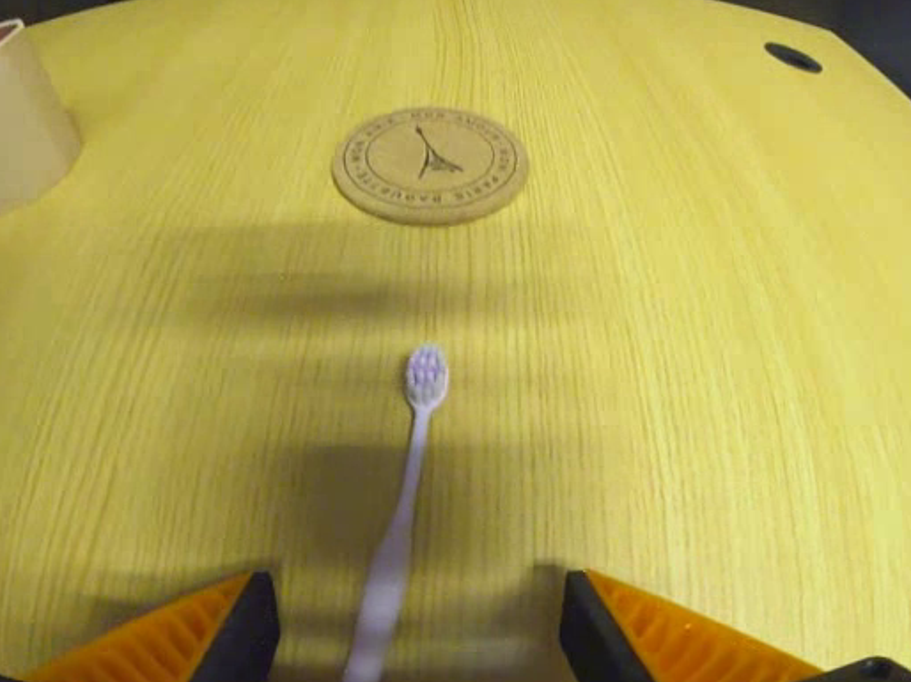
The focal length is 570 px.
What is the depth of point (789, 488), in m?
0.16
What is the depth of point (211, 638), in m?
0.11
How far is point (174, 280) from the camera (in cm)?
22.6
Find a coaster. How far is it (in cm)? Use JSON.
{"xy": [428, 169], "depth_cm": 25.3}
